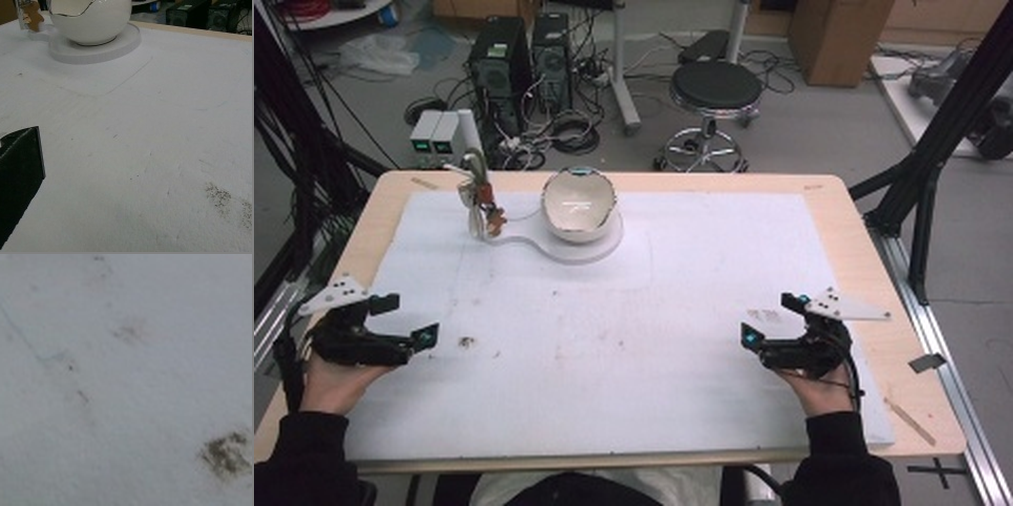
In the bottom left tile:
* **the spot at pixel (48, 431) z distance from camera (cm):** 18.1
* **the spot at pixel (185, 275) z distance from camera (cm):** 24.3
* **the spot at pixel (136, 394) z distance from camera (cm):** 19.5
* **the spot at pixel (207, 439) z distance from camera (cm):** 18.5
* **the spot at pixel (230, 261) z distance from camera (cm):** 25.4
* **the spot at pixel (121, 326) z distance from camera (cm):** 21.7
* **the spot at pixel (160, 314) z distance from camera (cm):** 22.4
